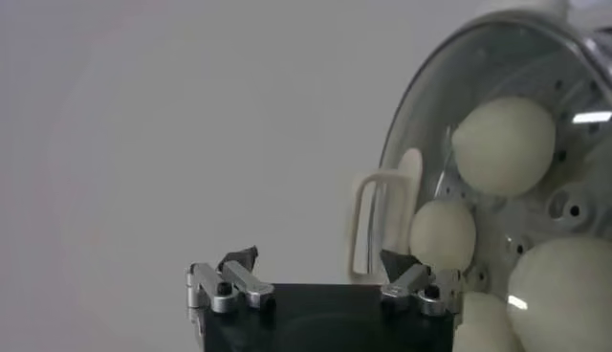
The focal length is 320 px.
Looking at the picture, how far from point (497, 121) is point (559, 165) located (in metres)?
0.051

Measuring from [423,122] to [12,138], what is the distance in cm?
61.1

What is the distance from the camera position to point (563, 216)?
0.686 feet

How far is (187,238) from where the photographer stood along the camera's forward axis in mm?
539

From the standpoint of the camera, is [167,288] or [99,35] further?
[167,288]

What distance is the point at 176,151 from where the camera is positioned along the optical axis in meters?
0.513

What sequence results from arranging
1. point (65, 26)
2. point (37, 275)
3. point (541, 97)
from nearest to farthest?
1. point (541, 97)
2. point (65, 26)
3. point (37, 275)

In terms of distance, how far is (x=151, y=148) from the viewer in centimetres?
51.0

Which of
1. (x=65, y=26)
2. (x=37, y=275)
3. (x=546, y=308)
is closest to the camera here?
(x=546, y=308)

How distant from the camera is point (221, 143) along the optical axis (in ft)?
1.695

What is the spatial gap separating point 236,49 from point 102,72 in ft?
0.693

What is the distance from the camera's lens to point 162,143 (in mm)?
510

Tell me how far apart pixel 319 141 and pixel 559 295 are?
410 millimetres

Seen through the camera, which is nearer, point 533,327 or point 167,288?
point 533,327

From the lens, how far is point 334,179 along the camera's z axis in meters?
0.542

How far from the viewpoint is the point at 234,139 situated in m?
0.517

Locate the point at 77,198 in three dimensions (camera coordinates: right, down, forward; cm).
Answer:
(-38.0, 3.5, 51.5)

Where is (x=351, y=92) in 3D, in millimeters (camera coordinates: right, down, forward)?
(73, -141, 523)

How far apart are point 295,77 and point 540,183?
377mm

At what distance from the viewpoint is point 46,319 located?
54.3cm

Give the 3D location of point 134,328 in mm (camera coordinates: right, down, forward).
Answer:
(-309, 270, 556)

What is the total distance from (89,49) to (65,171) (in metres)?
0.198
